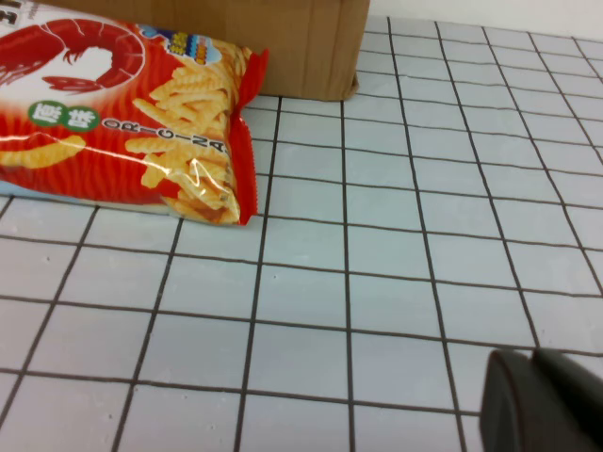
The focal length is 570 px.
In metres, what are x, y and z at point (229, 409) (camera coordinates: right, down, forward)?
(-0.031, 0.075, 0.253)

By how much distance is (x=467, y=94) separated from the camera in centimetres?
48.0

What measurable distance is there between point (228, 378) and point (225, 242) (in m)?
0.088

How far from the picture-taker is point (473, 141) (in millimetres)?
428

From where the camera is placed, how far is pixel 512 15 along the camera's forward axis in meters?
0.582

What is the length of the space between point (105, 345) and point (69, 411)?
1.38 inches

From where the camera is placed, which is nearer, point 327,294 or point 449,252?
point 327,294

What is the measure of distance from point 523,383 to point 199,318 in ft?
0.679

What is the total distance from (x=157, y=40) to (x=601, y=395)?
1.058 feet

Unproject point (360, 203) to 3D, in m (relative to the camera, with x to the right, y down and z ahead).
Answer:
(0.039, -0.022, 0.362)

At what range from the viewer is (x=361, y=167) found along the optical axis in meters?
0.391

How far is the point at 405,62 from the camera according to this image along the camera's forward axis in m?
0.512

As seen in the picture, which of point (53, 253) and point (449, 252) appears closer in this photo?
point (53, 253)

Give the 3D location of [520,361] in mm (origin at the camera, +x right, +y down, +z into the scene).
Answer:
(41, 23, 108)

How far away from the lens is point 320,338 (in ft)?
0.932

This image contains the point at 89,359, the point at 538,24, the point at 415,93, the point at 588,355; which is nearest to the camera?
the point at 89,359

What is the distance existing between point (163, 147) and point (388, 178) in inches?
6.09

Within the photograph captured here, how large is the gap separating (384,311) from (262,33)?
22.1 cm

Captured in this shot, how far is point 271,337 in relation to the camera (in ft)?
0.925

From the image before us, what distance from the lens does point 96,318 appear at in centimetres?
27.8

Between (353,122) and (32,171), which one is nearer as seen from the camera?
(32,171)

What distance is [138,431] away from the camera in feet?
0.791

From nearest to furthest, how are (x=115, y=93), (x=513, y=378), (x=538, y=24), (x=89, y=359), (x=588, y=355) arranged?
(x=513, y=378) → (x=89, y=359) → (x=588, y=355) → (x=115, y=93) → (x=538, y=24)
